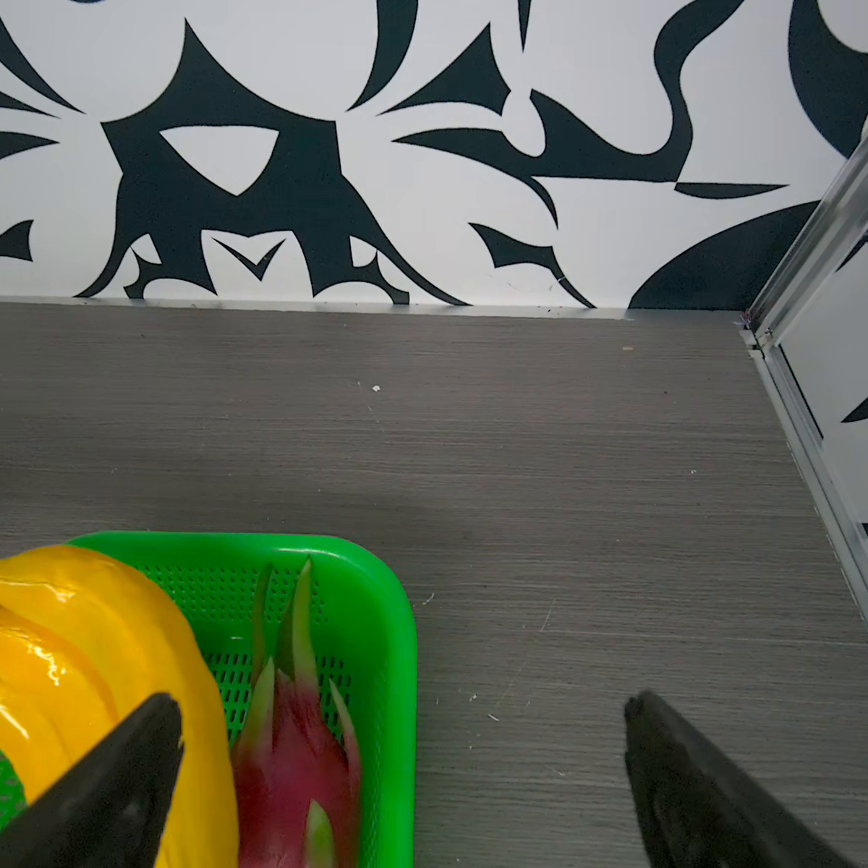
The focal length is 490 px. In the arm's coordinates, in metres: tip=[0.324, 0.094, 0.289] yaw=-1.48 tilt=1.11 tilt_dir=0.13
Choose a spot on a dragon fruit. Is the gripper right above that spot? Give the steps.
Dragon fruit: pixel (298, 775)
Where the gripper would land: (430, 792)
Gap right in the image ~ -0.066 m
Gap up in the image ~ 0.004 m
Image right, in the arm's axes = (cos(yaw), sin(yaw)) = (cos(-1.48), sin(-1.48)) = (0.091, -0.996)
Image up, in the arm's axes = (-sin(yaw), cos(yaw)) = (0.996, 0.091)
Move = gap right * image right + gap up * image up = -0.066 * (0.091, -0.996) + 0.004 * (0.996, 0.091) = (-0.002, 0.066) m
Goal = tip + move = (0.324, 0.094) + (-0.002, 0.066) = (0.322, 0.160) m
Distance to move = sqrt((-0.002)**2 + 0.066**2) = 0.066 m
Lined up (within 0.02 m)? 0.066 >= 0.02, so no
